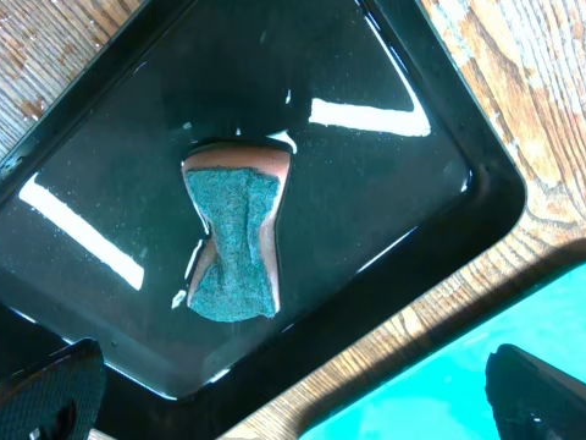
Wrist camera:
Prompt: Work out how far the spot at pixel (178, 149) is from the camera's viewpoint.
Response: ~19.9 cm

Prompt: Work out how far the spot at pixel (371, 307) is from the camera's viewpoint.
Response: ~22.7 cm

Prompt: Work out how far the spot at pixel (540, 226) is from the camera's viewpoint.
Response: ~25.3 cm

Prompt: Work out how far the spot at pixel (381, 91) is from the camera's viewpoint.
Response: ~19.7 cm

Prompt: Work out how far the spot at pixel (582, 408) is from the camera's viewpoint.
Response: ~6.5 cm

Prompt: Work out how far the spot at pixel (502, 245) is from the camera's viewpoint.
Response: ~25.7 cm

